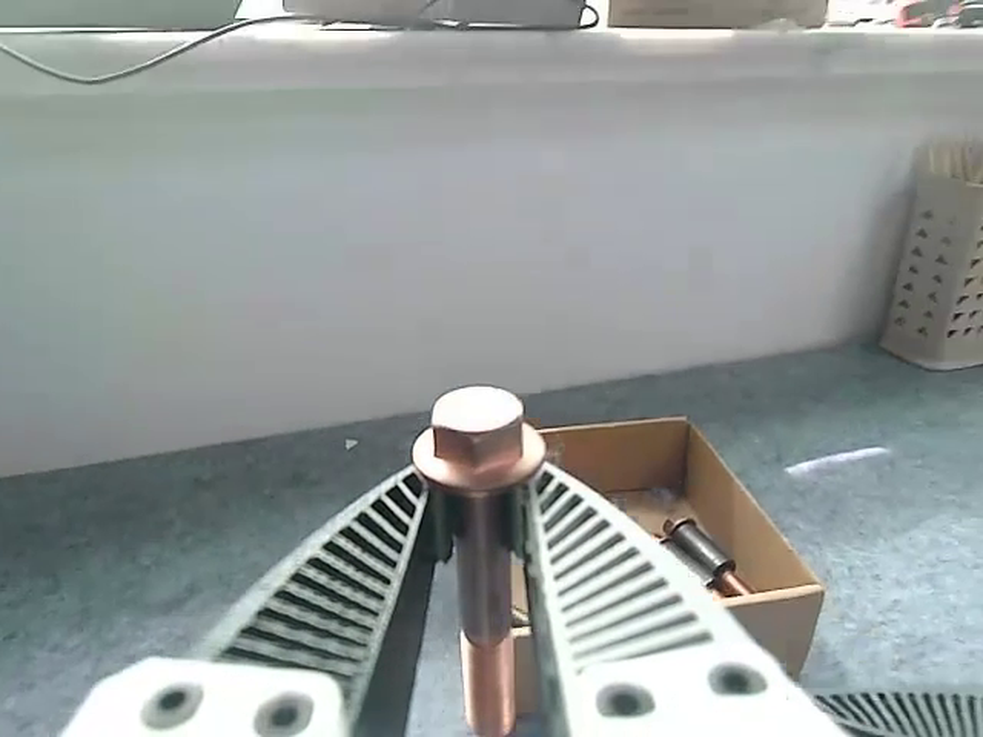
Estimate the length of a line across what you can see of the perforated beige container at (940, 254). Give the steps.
Actual size ≈ 16.6 cm
Opposite edges: (931, 174), (931, 369)
Size in pixels = 369 − 174 = 195 px
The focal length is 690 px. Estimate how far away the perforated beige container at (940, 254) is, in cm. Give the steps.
Depth = focal length × actual size / size in pixels = 690 × 16.6 / 195 = 58.7 cm
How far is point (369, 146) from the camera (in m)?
0.448
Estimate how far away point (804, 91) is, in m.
0.518
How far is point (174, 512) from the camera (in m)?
0.438
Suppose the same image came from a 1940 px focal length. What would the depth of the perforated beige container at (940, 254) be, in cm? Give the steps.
Depth = focal length × actual size / size in pixels = 1940 × 16.6 / 195 = 165.1 cm
